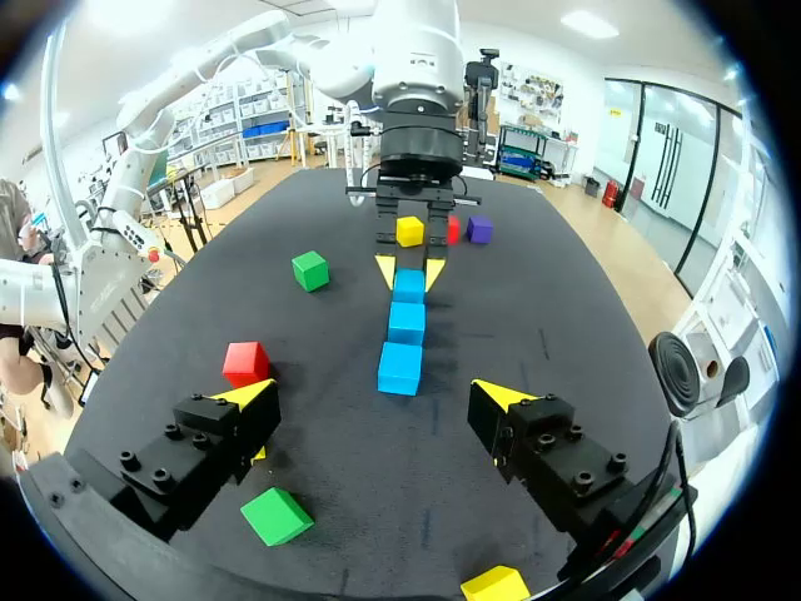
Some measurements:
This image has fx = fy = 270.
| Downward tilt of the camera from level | 43° |
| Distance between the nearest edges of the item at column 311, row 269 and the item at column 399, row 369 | 124 millimeters |
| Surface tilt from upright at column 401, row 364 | 85° |
